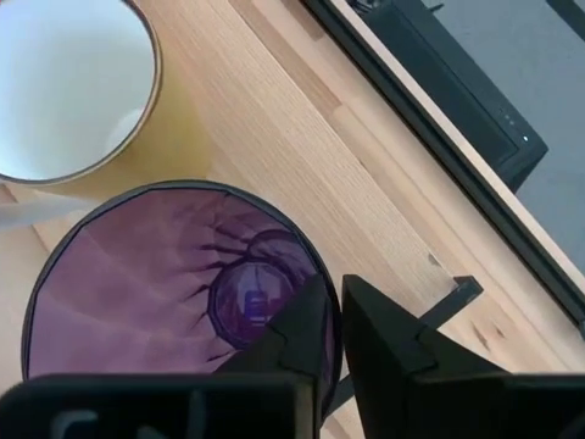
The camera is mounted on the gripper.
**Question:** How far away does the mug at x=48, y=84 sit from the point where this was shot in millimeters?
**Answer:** 169 millimetres

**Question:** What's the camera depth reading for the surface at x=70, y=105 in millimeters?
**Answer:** 167 millimetres

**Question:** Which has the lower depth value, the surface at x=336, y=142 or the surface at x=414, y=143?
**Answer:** The surface at x=336, y=142

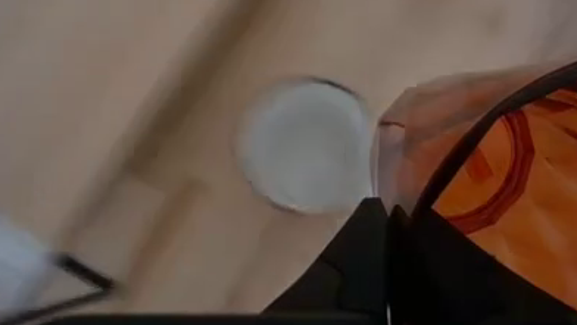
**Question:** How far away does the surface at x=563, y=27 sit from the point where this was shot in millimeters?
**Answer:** 434 millimetres

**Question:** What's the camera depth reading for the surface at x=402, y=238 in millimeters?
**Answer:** 87 millimetres

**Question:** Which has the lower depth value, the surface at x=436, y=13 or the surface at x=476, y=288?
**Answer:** The surface at x=476, y=288

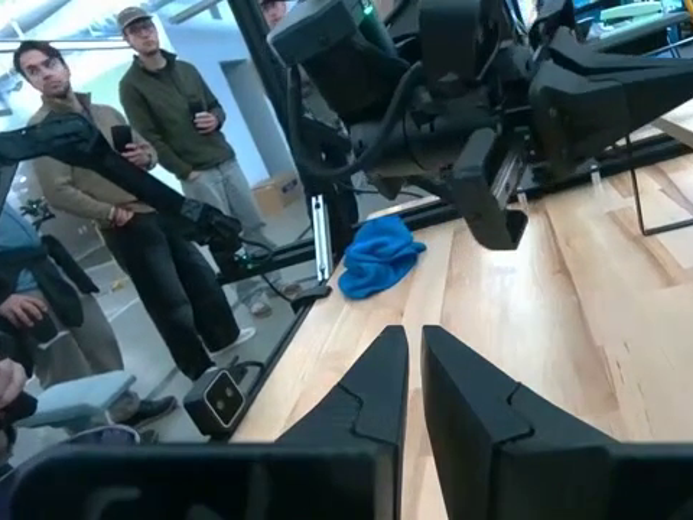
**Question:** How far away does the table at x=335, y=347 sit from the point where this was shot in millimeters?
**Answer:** 509 millimetres

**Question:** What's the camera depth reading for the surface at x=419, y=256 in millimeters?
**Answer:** 651 millimetres

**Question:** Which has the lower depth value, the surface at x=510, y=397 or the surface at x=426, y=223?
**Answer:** The surface at x=510, y=397

